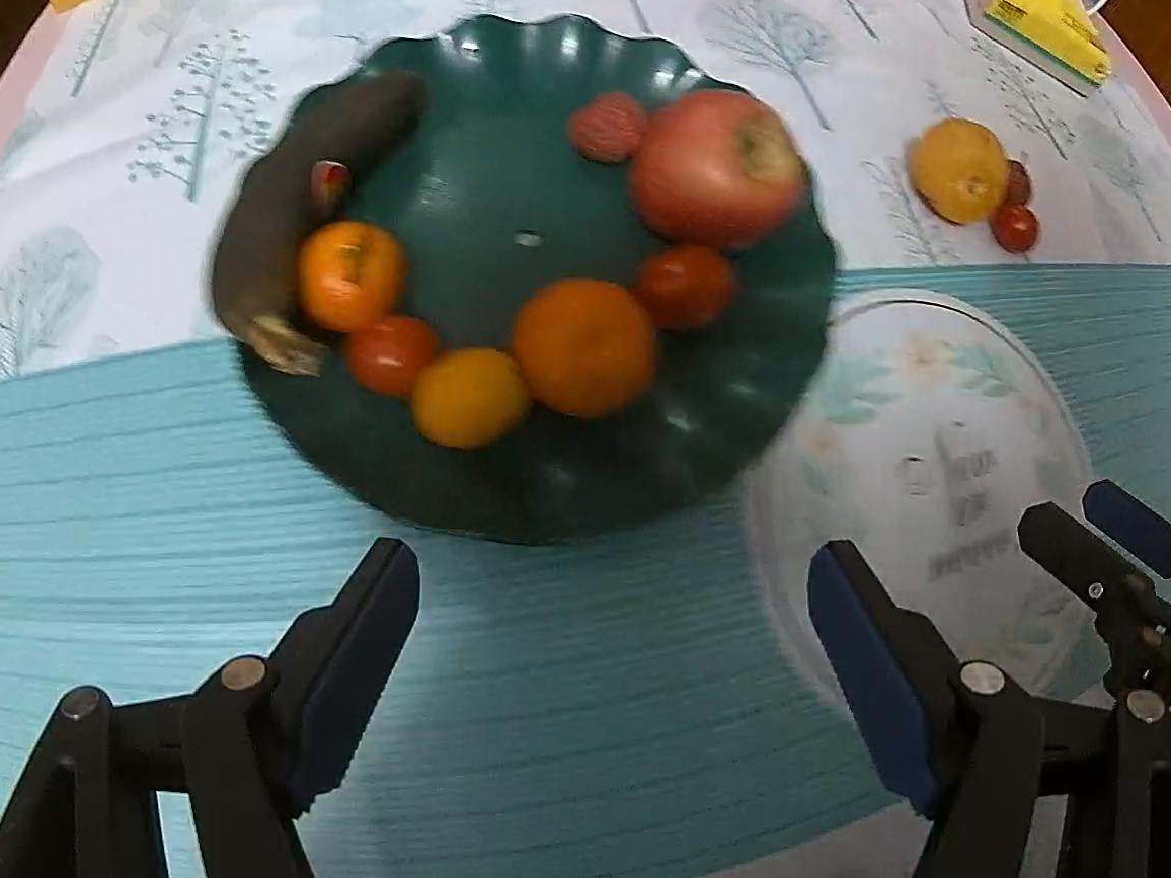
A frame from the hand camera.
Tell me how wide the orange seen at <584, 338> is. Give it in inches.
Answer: 1.7 inches
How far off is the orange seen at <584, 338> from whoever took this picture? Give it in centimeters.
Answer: 19.3 centimeters
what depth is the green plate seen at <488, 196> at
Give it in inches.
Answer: 9.8 inches
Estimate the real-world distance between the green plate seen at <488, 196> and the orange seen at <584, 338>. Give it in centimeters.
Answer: 9.4 centimeters
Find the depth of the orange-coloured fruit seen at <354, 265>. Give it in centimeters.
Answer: 19.4 centimeters
